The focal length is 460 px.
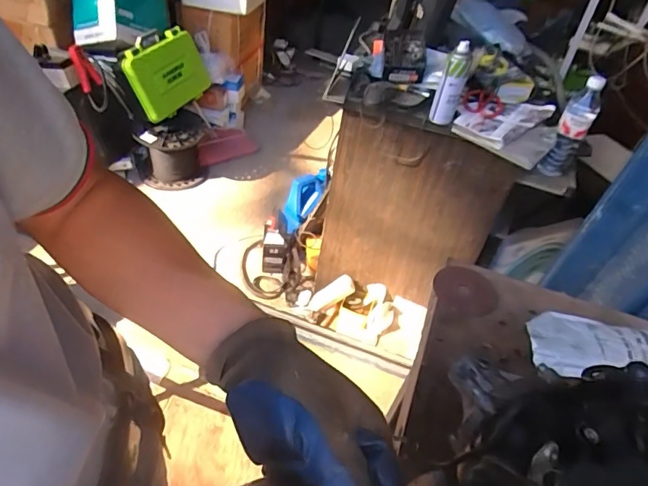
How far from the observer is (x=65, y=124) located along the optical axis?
310 mm

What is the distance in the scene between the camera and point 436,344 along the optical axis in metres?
0.631

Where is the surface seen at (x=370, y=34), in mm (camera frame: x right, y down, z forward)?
(134, -610, 1348)

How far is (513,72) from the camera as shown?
1108 mm

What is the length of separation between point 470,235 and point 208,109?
1347 millimetres

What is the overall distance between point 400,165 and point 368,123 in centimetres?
13.9

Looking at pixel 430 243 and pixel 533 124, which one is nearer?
pixel 533 124

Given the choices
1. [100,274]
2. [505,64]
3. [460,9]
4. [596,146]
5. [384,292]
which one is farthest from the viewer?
[596,146]

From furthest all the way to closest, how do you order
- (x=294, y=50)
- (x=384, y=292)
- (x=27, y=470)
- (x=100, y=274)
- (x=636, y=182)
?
(x=294, y=50)
(x=384, y=292)
(x=636, y=182)
(x=100, y=274)
(x=27, y=470)

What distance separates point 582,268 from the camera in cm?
95.4

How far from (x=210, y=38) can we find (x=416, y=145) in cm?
146.0

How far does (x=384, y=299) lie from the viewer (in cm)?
143.8

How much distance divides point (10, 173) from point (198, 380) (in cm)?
118.1

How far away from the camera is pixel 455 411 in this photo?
55.3 cm

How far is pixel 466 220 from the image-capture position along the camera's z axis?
1.188m

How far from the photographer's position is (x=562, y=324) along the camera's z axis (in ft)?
2.161

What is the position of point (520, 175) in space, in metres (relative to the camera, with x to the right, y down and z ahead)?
(0.437, -0.150, 1.051)

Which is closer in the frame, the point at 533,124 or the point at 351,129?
the point at 533,124

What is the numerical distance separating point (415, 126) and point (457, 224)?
12.02 inches

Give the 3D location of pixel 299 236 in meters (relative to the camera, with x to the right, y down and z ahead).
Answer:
(-0.085, -0.022, 1.543)

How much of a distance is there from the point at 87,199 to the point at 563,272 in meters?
0.935

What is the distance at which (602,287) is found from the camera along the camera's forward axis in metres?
0.894

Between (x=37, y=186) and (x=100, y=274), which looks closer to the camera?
(x=37, y=186)
